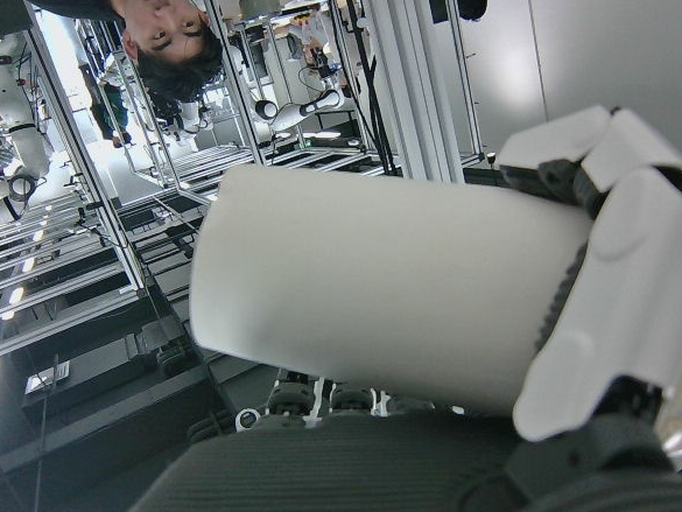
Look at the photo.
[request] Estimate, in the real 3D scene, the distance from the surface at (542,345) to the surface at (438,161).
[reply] 49.1 centimeters
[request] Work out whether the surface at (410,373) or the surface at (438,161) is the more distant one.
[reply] the surface at (438,161)
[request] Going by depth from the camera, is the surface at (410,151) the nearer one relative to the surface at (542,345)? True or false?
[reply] false
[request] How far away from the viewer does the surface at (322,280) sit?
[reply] 12.7 centimeters
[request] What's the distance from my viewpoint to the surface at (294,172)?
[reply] 14.6 centimeters
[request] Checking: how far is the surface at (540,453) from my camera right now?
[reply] 9.1 centimeters
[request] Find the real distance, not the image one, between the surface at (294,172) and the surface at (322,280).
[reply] 3.5 centimeters
